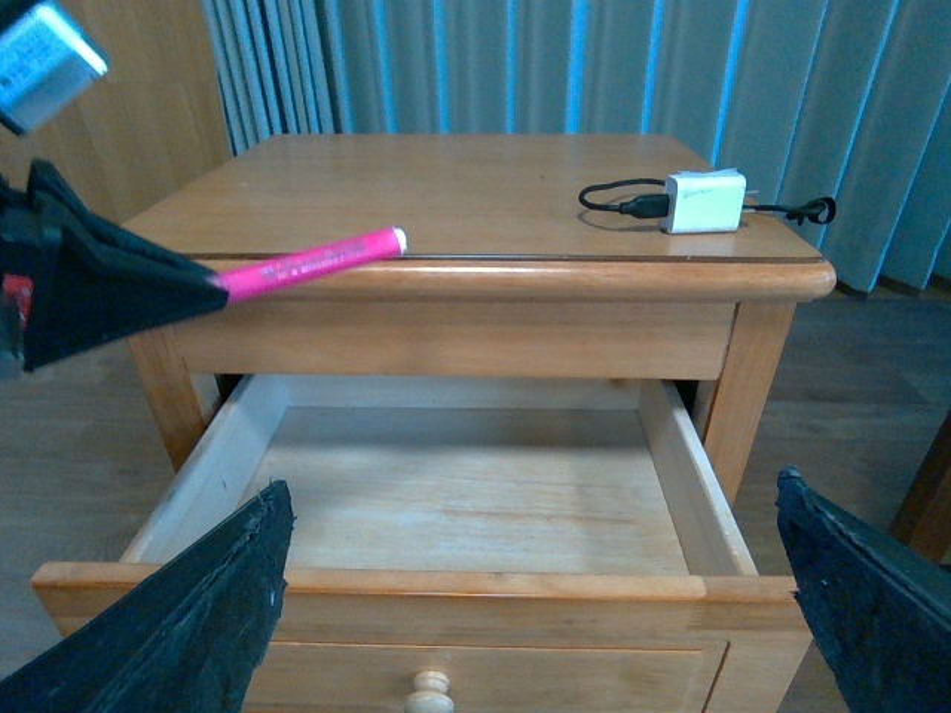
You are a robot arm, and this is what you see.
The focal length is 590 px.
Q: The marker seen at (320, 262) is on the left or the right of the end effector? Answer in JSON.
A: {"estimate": "left"}
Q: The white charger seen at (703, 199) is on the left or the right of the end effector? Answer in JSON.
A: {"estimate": "right"}
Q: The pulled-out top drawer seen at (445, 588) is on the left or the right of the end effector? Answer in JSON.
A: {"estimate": "left"}
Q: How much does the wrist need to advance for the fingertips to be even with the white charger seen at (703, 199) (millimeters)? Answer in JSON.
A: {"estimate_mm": 318}
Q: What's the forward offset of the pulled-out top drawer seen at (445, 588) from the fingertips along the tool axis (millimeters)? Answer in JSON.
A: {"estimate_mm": 107}
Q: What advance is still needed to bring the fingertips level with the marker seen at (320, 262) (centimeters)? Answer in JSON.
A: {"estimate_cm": 17.8}
